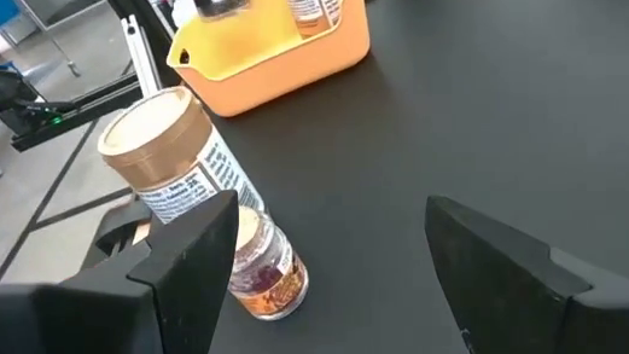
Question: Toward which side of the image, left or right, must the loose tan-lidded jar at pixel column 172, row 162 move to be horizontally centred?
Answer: Right.

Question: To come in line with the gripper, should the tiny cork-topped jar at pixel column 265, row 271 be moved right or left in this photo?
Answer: Right.

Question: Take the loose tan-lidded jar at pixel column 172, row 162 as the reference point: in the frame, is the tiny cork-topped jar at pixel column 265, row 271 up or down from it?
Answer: Down.

